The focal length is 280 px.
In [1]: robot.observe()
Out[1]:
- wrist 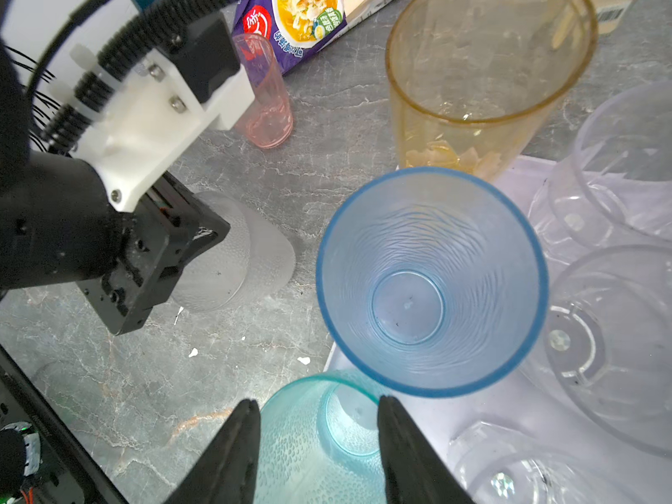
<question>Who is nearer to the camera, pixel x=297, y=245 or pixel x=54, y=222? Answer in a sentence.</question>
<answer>Of pixel x=54, y=222 and pixel x=297, y=245, the one nearer the lens is pixel x=54, y=222.</answer>
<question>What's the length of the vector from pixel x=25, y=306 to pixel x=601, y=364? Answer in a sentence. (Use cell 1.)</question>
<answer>Taking depth into account, pixel x=25, y=306 and pixel x=601, y=364 are 0.596 m apart.</answer>
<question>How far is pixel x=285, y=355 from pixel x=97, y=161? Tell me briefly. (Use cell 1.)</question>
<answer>The distance from pixel x=285, y=355 to pixel x=97, y=161 is 0.195 m.</answer>
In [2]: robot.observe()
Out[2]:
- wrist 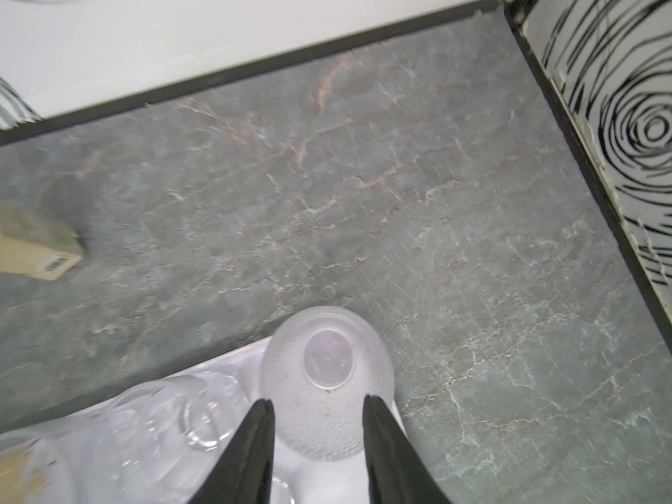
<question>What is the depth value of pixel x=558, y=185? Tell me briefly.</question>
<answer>Measured from the camera, pixel x=558, y=185 is 0.297 m away.</answer>
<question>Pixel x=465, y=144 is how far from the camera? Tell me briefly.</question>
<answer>From the lens, pixel x=465, y=144 is about 0.305 m away.</answer>
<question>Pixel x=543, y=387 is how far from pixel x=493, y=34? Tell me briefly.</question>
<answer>The Euclidean distance from pixel x=493, y=34 to pixel x=543, y=387 measures 0.351 m.</answer>
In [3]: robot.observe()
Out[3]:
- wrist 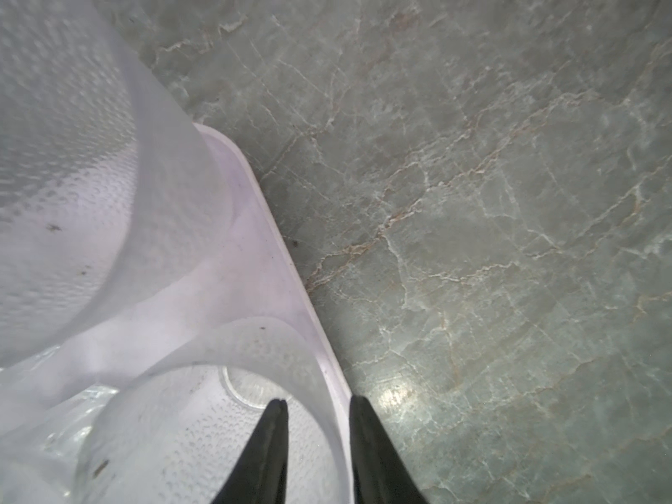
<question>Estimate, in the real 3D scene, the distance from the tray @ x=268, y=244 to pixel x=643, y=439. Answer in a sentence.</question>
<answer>Measured in 3D, the distance from the tray @ x=268, y=244 to pixel x=643, y=439 is 0.236 m.</answer>
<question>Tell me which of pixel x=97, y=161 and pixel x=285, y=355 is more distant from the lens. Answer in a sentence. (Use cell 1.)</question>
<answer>Of pixel x=97, y=161 and pixel x=285, y=355, the one sitting further away is pixel x=285, y=355.</answer>
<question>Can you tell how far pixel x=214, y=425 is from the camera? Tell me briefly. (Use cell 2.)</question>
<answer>From the lens, pixel x=214, y=425 is about 0.241 m away.</answer>
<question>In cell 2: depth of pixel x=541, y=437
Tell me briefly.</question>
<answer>Along the camera's viewing axis, pixel x=541, y=437 is 0.249 m out.</answer>
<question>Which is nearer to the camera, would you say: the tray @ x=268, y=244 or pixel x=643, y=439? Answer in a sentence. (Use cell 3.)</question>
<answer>Of the two, the tray @ x=268, y=244 and pixel x=643, y=439, the one nearest the camera is the tray @ x=268, y=244.</answer>
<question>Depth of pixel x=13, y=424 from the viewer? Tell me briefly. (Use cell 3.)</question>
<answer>Pixel x=13, y=424 appears at a camera distance of 0.141 m.</answer>
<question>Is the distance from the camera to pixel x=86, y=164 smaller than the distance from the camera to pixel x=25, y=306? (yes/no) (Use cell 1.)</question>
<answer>Yes</answer>
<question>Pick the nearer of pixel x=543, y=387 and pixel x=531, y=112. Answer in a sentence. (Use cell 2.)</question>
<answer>Between pixel x=531, y=112 and pixel x=543, y=387, the nearer to the camera turns out to be pixel x=543, y=387.</answer>
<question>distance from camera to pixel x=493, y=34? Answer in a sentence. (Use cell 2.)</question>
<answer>Relative to the camera, pixel x=493, y=34 sits at a depth of 0.335 m.</answer>
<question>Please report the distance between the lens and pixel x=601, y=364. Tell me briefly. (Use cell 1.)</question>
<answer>Looking through the camera, pixel x=601, y=364 is about 0.208 m away.</answer>
